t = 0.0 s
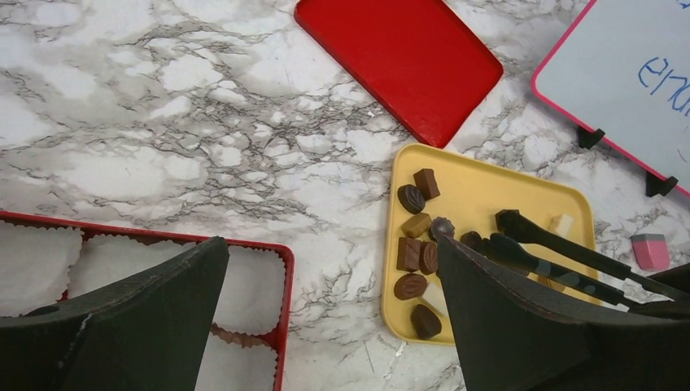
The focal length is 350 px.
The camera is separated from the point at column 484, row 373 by 10.0 centimetres.
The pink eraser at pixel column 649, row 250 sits 49.8 centimetres from the camera.
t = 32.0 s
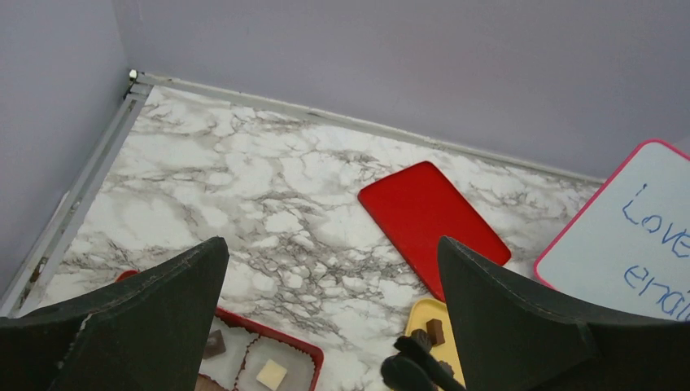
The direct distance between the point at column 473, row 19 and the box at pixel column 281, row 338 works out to 58.0 centimetres.
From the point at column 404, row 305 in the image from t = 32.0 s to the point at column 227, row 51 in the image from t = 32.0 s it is 53.8 centimetres.
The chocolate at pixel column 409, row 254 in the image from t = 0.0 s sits 37.2 centimetres from the camera.
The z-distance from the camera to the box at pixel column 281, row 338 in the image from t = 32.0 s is 42.0 centimetres.
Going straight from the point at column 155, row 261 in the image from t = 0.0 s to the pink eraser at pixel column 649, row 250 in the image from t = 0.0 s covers 62.7 centimetres.
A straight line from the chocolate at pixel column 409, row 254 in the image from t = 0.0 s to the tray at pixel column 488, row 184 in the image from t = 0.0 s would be 16.0 centimetres long.
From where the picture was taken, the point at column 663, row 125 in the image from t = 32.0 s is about 78.1 centimetres away.
